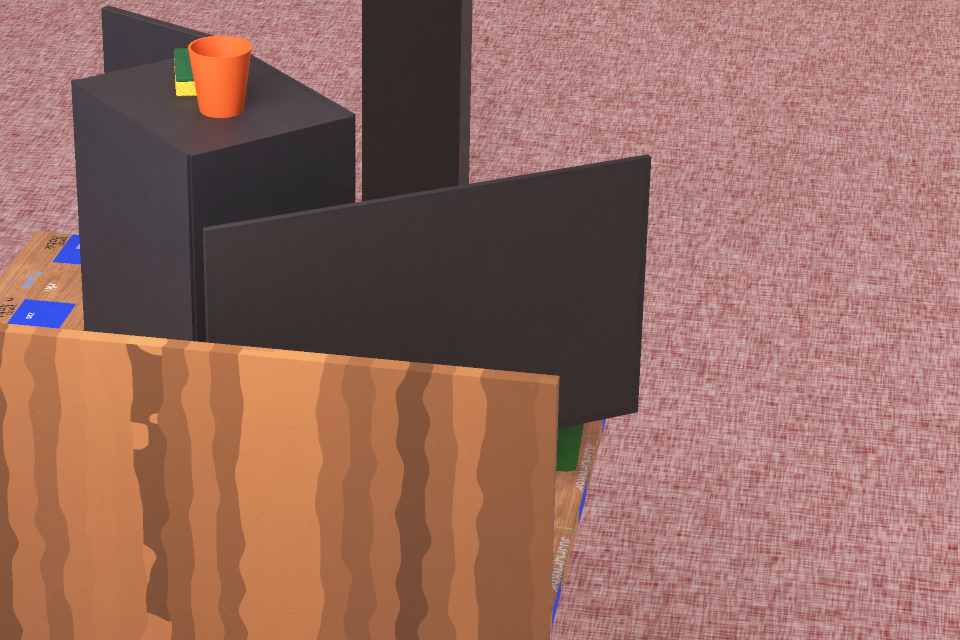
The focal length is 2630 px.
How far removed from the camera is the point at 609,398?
127.04 inches

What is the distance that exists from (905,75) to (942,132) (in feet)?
1.207

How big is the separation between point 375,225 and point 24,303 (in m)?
0.904

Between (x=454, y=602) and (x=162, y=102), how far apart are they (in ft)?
2.355

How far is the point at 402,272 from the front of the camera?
3.023m

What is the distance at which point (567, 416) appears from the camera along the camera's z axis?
126.42 inches

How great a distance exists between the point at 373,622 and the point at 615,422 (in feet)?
6.459

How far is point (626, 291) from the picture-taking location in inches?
124.78

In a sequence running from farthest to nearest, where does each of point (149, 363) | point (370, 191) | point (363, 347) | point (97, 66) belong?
point (97, 66)
point (370, 191)
point (363, 347)
point (149, 363)

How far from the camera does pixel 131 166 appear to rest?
313.7 centimetres

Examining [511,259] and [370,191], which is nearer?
[511,259]

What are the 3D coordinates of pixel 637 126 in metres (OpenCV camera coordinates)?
(0.369, -0.453, 6.159)

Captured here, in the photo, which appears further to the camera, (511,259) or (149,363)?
(511,259)

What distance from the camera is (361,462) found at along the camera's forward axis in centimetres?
284.7

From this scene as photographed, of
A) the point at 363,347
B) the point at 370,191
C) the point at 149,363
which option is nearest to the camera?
the point at 149,363

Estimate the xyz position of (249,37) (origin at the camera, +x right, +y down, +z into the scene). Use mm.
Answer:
(-582, -713, 6638)

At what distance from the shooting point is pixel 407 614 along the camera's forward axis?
2.924 m

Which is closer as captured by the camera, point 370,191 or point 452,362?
point 452,362

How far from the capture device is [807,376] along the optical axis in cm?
504.4

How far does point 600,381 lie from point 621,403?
1.89 inches

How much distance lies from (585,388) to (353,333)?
33.3 cm

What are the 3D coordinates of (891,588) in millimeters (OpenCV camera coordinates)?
(683, 446, 4369)

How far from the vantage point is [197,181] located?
3.031m
